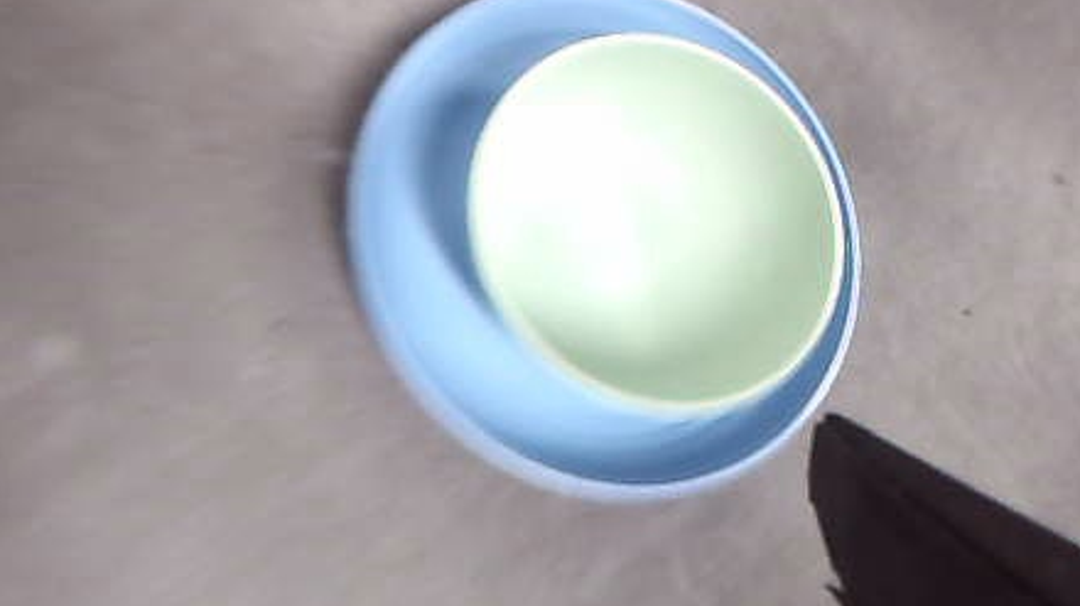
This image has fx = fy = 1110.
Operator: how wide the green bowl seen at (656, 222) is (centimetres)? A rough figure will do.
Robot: 14 centimetres
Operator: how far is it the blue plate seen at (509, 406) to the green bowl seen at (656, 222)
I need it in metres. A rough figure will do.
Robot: 0.10 metres
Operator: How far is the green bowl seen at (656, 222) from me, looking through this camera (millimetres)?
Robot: 446 millimetres
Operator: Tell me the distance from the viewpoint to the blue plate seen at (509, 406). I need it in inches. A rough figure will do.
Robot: 16 inches
